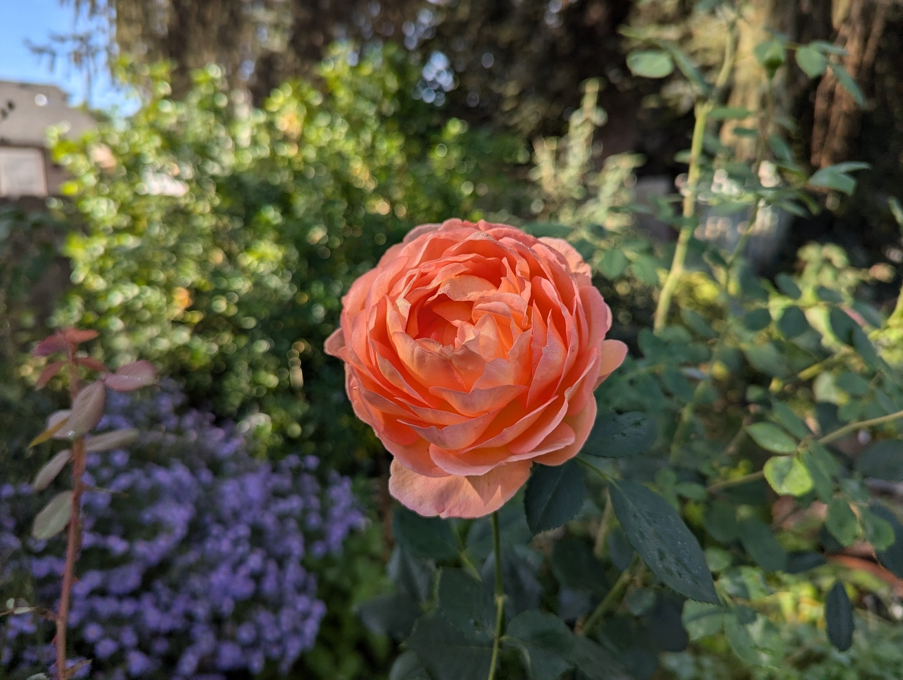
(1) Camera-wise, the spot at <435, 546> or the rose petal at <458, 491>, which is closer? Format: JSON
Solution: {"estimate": "rose petal at <458, 491>"}
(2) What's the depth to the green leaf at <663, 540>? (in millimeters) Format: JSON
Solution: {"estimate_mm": 213}
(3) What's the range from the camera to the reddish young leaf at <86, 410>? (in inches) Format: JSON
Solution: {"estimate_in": 9.0}
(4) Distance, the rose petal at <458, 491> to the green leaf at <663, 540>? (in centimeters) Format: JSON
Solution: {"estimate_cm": 7.2}
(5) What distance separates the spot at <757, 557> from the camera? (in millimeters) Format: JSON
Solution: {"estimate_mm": 297}
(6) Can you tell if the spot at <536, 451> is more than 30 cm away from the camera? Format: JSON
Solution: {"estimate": false}
